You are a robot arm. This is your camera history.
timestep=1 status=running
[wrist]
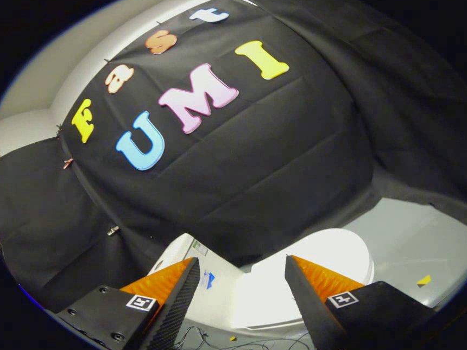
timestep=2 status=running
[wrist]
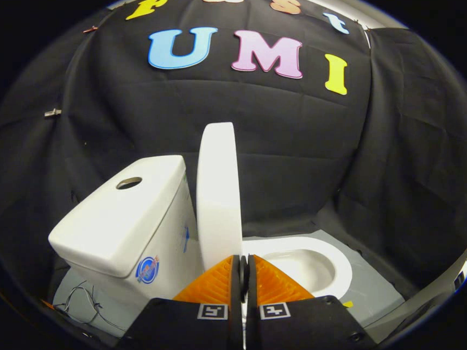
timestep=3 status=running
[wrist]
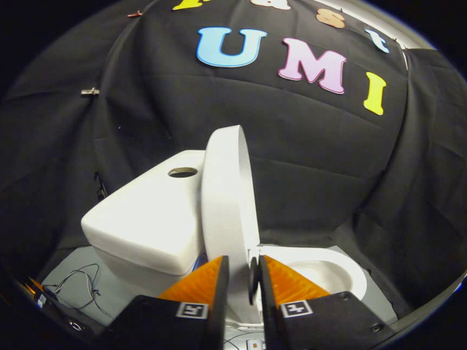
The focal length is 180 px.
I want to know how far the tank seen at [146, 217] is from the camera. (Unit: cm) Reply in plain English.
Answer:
The tank seen at [146, 217] appears at a camera distance of 16.7 cm.
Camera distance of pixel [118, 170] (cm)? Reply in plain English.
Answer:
From the look of it, pixel [118, 170] is 91.9 cm from the camera.
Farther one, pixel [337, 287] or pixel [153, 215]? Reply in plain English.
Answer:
When pixel [337, 287] and pixel [153, 215] are compared by camera distance, the farther is pixel [337, 287].
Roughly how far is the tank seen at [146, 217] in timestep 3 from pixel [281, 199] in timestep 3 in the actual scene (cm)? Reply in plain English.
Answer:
The tank seen at [146, 217] in timestep 3 and pixel [281, 199] in timestep 3 are 93.4 cm apart.
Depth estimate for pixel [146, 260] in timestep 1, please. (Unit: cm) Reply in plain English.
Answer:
Pixel [146, 260] in timestep 1 has a depth from the camera of 115.4 cm.
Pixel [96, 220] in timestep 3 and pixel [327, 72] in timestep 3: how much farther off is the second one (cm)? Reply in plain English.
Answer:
The depth offset of pixel [327, 72] in timestep 3 relative to pixel [96, 220] in timestep 3 is 55.2 cm.
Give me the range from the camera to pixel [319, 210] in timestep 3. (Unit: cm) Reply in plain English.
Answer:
The camera is separated from pixel [319, 210] in timestep 3 by 106.2 cm.
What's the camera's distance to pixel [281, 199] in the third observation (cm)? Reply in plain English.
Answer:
Pixel [281, 199] in the third observation has a depth from the camera of 101.4 cm.
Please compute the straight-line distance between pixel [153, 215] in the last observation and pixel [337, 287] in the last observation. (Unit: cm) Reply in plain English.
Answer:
A straight line from pixel [153, 215] in the last observation to pixel [337, 287] in the last observation would be 66.4 cm long.
